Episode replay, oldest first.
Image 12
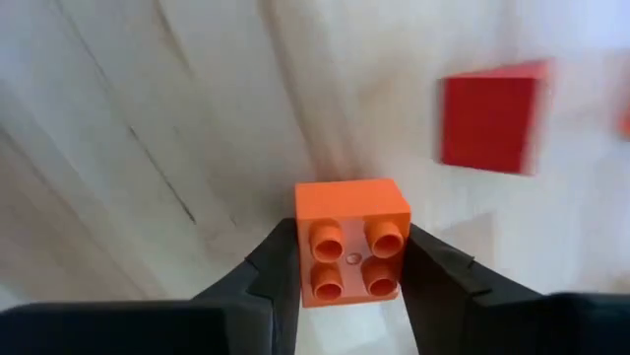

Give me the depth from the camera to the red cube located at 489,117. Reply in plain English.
About 10.6 cm from the camera.
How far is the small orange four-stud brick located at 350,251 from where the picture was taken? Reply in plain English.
Its depth is about 9.1 cm.
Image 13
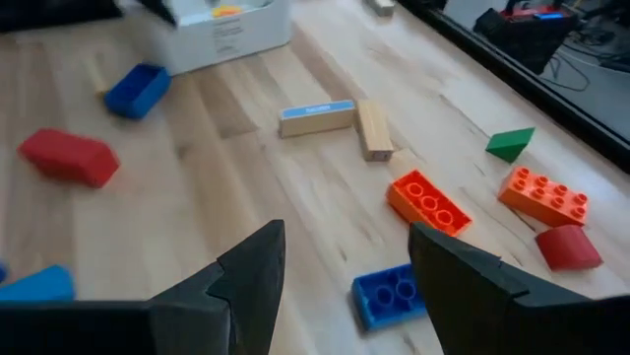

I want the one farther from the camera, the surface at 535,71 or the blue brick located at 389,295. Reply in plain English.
I'd go with the surface at 535,71.
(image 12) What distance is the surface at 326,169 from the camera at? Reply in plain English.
11.5 cm, roughly.
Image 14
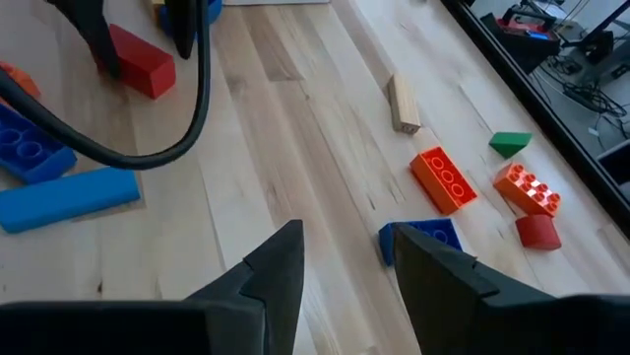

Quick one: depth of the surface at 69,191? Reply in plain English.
About 20.9 cm.
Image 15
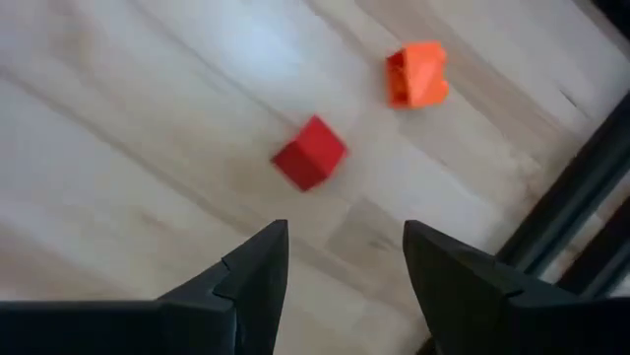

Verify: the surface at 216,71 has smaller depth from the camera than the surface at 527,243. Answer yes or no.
yes
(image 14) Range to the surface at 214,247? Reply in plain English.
That's 23.3 cm.
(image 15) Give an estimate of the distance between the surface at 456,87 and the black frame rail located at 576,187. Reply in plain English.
About 11.1 cm apart.
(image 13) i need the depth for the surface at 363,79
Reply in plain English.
The depth is 39.3 cm.
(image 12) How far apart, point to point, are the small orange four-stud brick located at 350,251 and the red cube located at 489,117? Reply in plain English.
About 6.5 cm apart.
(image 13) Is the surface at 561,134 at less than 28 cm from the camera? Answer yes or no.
no
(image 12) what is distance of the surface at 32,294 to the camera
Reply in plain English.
Roughly 11.3 cm from the viewpoint.
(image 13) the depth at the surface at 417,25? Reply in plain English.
I'd estimate 48.8 cm.
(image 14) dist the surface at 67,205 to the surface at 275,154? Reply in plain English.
My estimate is 15.5 cm.
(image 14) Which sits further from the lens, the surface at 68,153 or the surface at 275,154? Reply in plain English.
The surface at 275,154 is more distant.
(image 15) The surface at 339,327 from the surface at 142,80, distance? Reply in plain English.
It comes to 20.3 cm.
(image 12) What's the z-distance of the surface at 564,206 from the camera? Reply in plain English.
About 14.8 cm.
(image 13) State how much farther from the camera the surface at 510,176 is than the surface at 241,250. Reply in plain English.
My estimate is 21.4 cm.
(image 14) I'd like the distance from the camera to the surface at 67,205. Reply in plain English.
Depth: 20.5 cm.
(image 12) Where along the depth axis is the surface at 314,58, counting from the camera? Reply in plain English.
9.8 cm from the camera.
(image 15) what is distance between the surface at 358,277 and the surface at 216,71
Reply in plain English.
My estimate is 16.0 cm.
